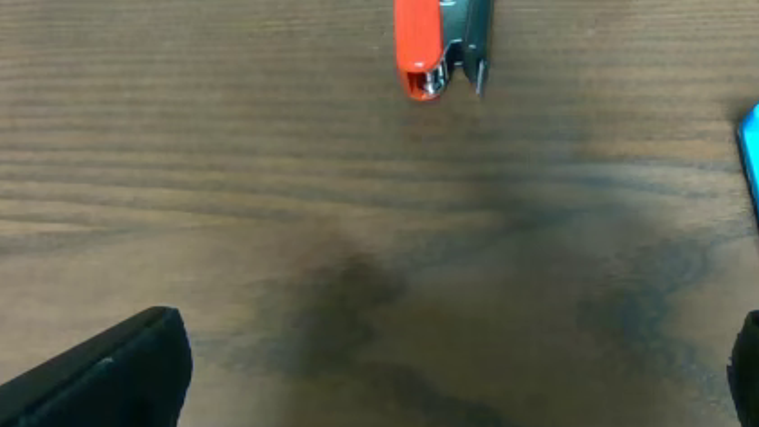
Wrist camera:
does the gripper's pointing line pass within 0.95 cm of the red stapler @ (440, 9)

No.

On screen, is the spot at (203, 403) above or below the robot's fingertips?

Below.

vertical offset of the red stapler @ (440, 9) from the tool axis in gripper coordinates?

Up 2.2 cm.

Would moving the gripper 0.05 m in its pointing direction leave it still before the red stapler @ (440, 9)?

Yes.

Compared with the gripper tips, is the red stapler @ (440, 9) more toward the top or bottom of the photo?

Top.

